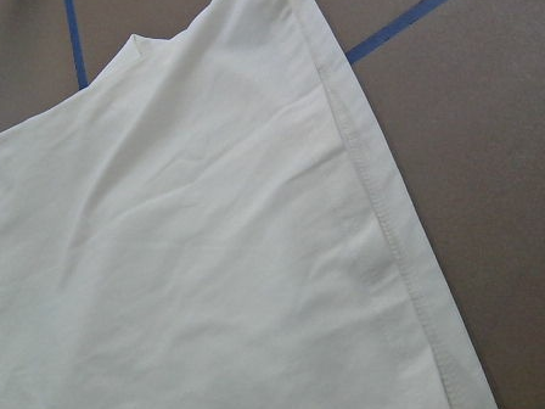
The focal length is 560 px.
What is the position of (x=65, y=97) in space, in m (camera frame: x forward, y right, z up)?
(0.500, -0.181, 0.093)

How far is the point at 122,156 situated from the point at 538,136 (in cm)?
29.0

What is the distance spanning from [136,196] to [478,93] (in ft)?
0.79

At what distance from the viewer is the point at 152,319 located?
360 mm

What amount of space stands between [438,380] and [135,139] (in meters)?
0.28

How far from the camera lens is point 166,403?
334mm

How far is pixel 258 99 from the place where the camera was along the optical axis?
372 mm

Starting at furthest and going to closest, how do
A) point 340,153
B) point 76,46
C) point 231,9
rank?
point 76,46 → point 231,9 → point 340,153

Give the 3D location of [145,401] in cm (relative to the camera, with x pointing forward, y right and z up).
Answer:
(34.3, -7.7, -11.9)

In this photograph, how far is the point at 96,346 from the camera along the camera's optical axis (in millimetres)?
378

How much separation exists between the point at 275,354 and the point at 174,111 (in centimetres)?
20.0

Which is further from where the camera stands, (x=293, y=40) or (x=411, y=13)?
(x=293, y=40)

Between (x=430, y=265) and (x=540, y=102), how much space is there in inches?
3.78

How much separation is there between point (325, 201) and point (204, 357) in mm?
115

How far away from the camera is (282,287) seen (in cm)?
31.4

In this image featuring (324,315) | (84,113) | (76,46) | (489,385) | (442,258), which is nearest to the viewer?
(489,385)

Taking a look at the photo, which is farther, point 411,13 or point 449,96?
point 411,13

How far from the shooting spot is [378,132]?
315mm

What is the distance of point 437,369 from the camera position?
0.841 feet

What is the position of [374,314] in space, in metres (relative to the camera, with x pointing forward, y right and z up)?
(0.282, 0.051, -0.056)

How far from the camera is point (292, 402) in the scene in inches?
11.41

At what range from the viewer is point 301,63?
36.2 cm

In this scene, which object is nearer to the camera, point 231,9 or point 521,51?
point 521,51
